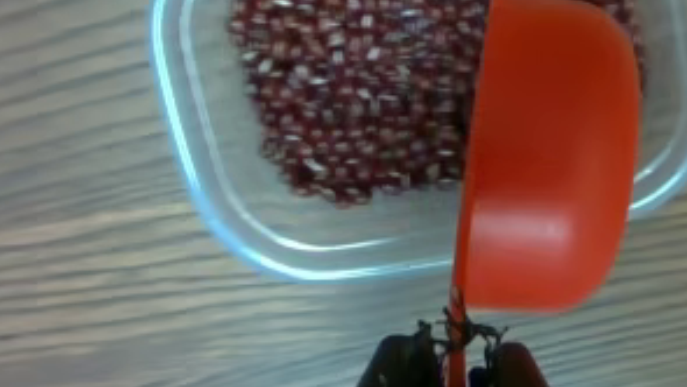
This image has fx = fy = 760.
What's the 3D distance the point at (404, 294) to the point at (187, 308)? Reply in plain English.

They're about 86 mm apart.

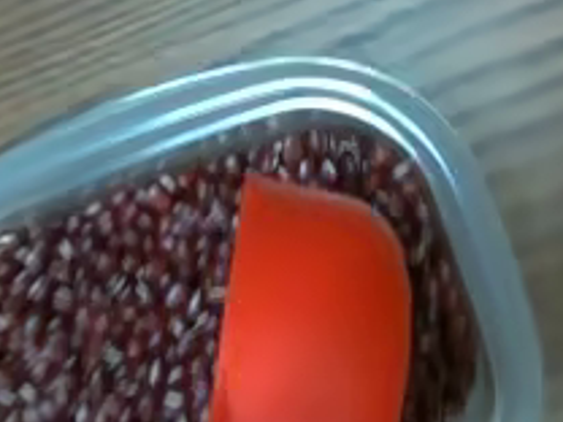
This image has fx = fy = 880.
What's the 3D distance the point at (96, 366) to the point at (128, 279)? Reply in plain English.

They're about 25 mm apart.

